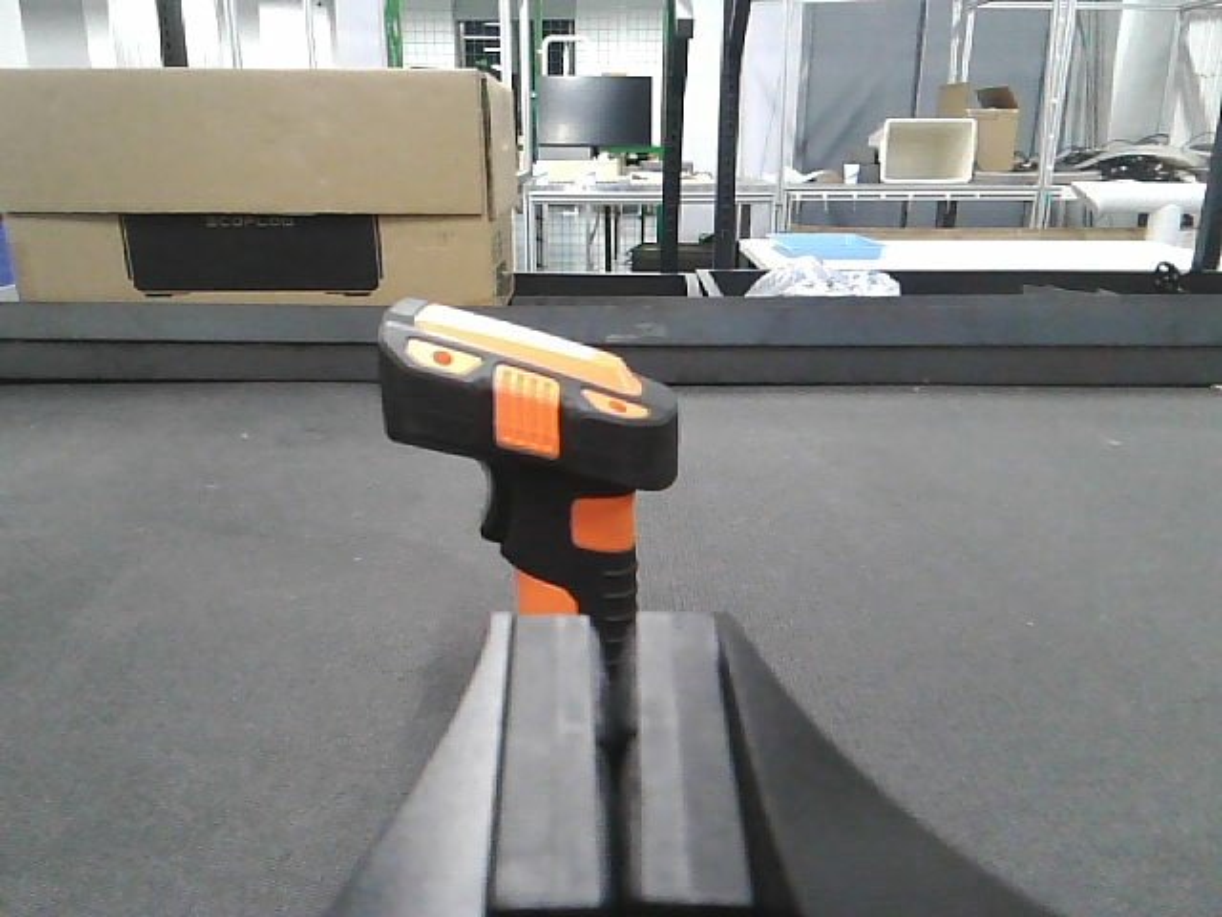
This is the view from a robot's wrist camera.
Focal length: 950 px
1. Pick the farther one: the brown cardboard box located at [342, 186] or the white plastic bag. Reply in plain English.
My answer is the white plastic bag.
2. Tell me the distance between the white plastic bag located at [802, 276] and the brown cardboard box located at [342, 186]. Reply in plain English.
Estimated: 0.916 m.
